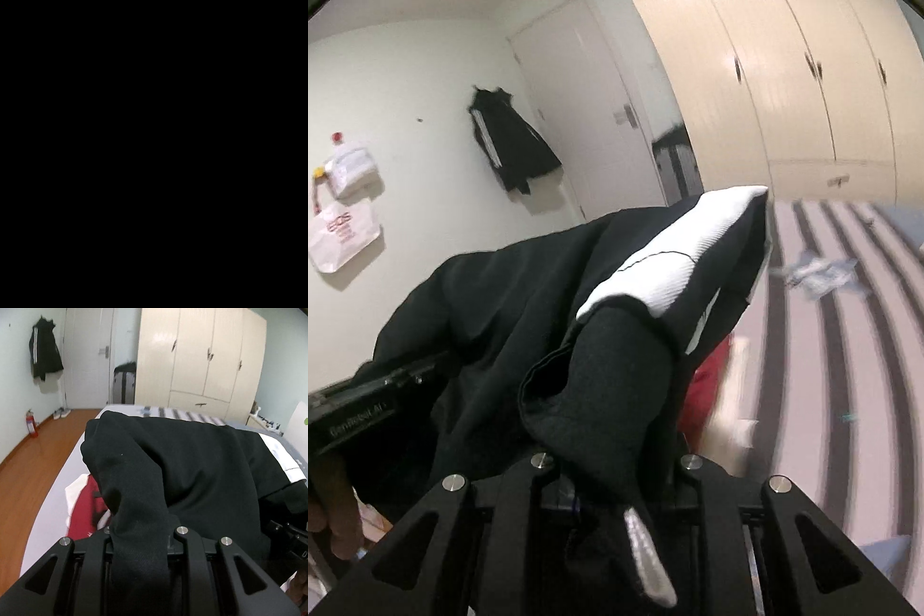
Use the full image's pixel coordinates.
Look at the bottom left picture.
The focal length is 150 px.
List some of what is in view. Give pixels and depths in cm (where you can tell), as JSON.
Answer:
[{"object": "wooden floor", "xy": [19, 474]}, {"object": "bed", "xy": [54, 497], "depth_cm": 38.1}, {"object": "fire extinguisher", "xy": [31, 424], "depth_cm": 130.0}, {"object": "cream wardrobe", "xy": [201, 360], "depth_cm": 129.9}, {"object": "suitcase", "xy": [124, 381], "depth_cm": 156.0}]

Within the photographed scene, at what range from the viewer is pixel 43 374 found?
1.206 m

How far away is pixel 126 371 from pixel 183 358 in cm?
68.4

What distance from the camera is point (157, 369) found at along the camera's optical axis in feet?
4.548

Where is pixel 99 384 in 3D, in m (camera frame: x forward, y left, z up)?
(1.937, 0.839, 1.214)

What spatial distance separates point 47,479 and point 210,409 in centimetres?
197.5

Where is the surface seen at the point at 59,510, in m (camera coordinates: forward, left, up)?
(0.353, 0.281, -0.147)

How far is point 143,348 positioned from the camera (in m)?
1.220

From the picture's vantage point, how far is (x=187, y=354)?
4.158 feet

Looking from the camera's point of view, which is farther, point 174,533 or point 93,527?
point 93,527

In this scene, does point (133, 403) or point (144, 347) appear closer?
point (144, 347)

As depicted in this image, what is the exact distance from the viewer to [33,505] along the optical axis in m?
0.798

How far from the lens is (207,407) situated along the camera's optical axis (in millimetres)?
1678

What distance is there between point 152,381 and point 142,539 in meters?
1.704

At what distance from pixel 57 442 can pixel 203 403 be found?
1.825 meters

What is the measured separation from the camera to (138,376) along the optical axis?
1431 millimetres

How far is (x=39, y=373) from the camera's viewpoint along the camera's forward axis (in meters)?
1.135
